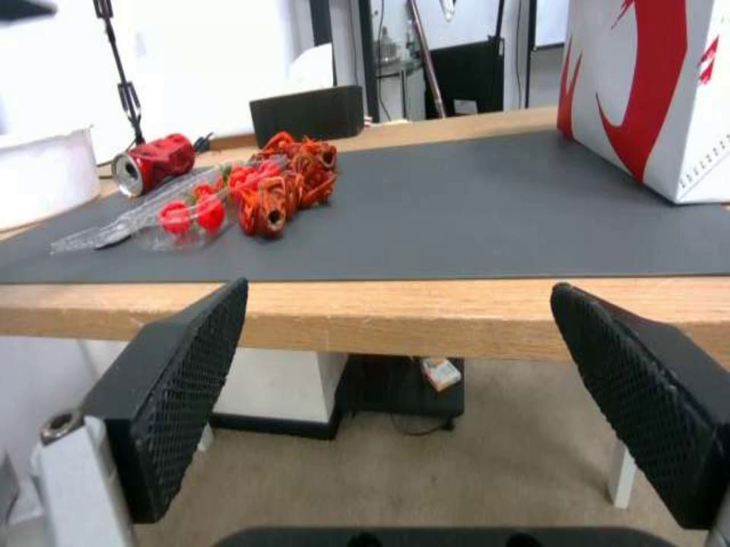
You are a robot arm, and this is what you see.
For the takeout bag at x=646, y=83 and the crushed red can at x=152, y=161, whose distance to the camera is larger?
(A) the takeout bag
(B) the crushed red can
(B)
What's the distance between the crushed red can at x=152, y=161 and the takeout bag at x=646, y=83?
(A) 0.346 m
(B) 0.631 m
(B)
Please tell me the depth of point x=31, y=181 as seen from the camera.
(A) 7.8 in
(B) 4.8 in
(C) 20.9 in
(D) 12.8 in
(C)
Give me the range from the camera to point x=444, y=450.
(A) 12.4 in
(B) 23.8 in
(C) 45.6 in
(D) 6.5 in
(C)
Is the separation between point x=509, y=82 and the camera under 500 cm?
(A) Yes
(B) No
(A)
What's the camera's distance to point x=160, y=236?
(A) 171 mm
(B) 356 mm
(B)
